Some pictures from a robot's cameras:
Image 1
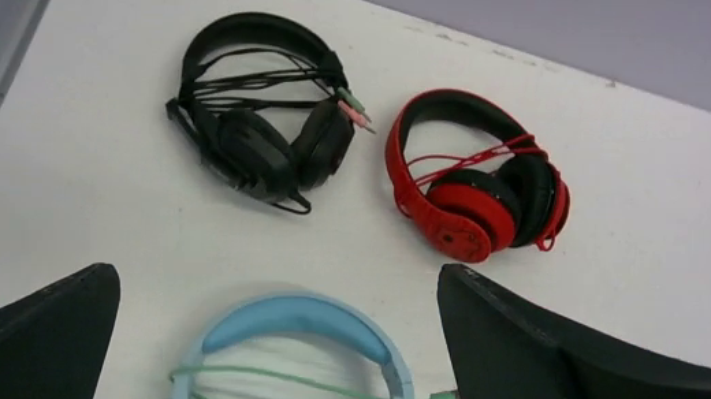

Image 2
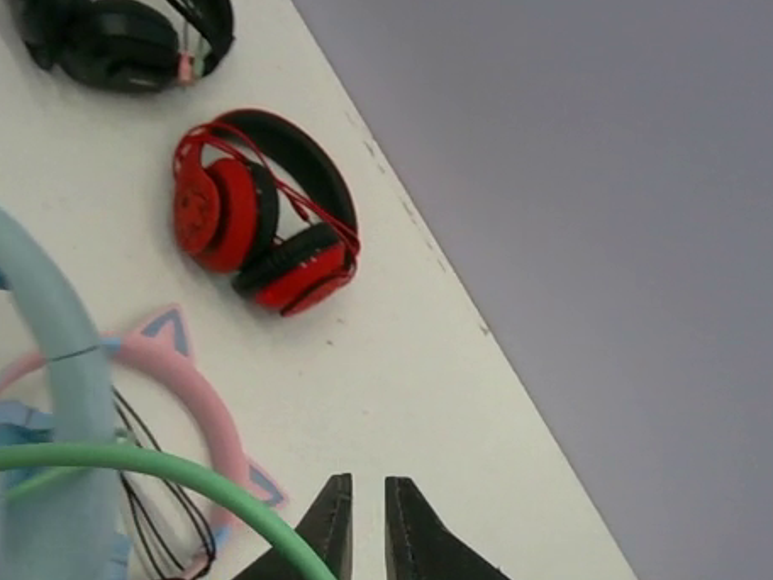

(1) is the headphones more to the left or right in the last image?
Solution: left
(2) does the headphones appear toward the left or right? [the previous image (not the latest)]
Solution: right
